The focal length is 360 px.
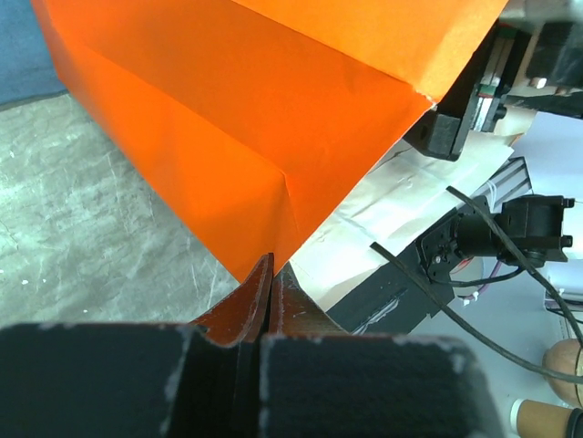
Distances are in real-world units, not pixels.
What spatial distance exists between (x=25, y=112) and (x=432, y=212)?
289 mm

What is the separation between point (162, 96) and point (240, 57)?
0.056 metres

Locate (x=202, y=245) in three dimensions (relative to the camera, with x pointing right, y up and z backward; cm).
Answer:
(-7.9, -2.2, -32.3)

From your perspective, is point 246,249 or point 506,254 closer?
point 246,249

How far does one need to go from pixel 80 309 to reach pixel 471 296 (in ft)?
1.752

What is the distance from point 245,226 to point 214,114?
47 millimetres

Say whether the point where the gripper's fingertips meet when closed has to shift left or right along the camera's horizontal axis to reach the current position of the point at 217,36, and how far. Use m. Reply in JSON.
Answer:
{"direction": "left", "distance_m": 0.019}

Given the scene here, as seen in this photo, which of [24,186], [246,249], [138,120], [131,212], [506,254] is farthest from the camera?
[506,254]

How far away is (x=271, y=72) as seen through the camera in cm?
11.2

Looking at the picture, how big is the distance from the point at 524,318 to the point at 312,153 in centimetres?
73.0

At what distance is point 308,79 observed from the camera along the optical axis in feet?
0.345

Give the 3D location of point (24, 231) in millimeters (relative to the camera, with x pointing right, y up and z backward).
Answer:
(-187, -7, -248)

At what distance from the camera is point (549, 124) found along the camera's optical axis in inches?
25.43

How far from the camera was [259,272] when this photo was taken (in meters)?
0.120

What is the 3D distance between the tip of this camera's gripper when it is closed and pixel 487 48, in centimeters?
13.0

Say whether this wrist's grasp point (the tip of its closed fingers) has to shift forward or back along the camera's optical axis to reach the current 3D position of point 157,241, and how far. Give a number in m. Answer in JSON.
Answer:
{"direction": "forward", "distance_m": 0.150}

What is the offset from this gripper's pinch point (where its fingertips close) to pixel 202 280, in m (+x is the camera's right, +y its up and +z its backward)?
(-0.073, -0.036, -0.172)

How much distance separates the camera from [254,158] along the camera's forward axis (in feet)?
0.429

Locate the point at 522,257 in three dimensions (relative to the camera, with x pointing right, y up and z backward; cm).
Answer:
(28.7, -4.5, -43.7)

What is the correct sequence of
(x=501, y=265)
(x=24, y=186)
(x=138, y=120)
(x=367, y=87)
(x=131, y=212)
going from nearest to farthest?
(x=367, y=87) → (x=138, y=120) → (x=24, y=186) → (x=131, y=212) → (x=501, y=265)

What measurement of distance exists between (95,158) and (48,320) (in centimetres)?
12.4

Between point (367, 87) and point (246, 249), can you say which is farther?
point (246, 249)

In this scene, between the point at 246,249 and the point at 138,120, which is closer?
the point at 246,249

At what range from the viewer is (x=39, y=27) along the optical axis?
9.97 inches

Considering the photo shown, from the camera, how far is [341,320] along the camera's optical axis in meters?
0.409

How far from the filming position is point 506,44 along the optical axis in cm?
15.1

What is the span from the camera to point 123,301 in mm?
283
